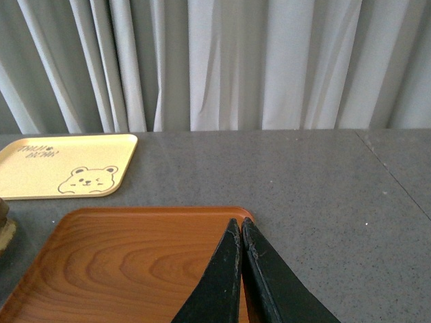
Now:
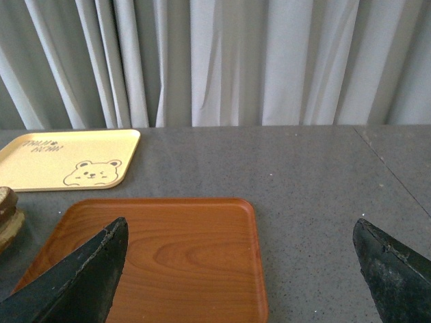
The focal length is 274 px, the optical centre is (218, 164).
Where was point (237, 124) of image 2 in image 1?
[236, 128]
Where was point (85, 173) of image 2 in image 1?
[81, 180]
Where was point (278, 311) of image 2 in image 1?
out of view
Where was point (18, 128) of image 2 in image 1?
[13, 133]
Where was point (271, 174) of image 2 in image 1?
[271, 181]
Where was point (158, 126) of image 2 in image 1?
[156, 130]
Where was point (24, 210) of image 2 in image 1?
[16, 220]
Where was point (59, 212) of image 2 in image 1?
[53, 221]
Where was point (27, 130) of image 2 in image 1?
[23, 135]
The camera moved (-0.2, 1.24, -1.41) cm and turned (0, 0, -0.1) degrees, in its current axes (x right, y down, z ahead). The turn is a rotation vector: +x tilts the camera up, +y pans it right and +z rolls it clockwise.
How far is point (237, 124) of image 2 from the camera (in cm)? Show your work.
Match in image 1: (236, 128)
Lens distortion: small
Corrected for the turn = (236, 128) rotated by (0, 0, 0.1) degrees = (236, 128)
Disparity in y = 128 − 124 = 4 px, too small to triangulate
Depth by eye ≈ 70.9 cm
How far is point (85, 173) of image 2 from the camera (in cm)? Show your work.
Match in image 1: (81, 180)
Lens distortion: small
Corrected for the turn = (81, 180) rotated by (0, 0, 0.1) degrees = (81, 180)
Disparity in y = 180 − 173 = 7 px, too small to triangulate
Depth by eye ≈ 54.8 cm
